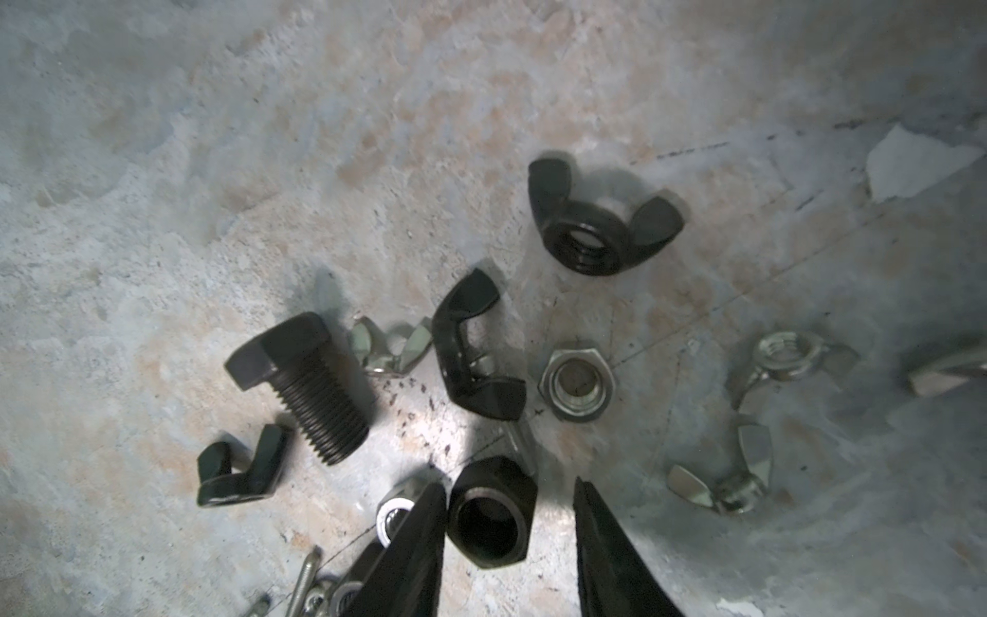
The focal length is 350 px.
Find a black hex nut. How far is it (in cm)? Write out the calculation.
Location: (491, 515)
Opposite edges: (448, 505), (532, 518)
Span in pixels = √((532 - 448)² + (518 - 505)²) = 85 px
Actual span ≈ 2.2 cm
Distance = focal length · actual span / span in pixels = 350 · 2.2 / 85 = 9.1 cm
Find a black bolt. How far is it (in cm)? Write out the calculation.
Location: (305, 384)
Opposite edges: (265, 331), (352, 453)
Span in pixels = √((352 - 265)² + (453 - 331)²) = 150 px
Actual span ≈ 4.0 cm
Distance = focal length · actual span / span in pixels = 350 · 4.0 / 150 = 9.3 cm
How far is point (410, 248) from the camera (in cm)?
10.4
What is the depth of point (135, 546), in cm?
13.9
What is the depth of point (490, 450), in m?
0.10
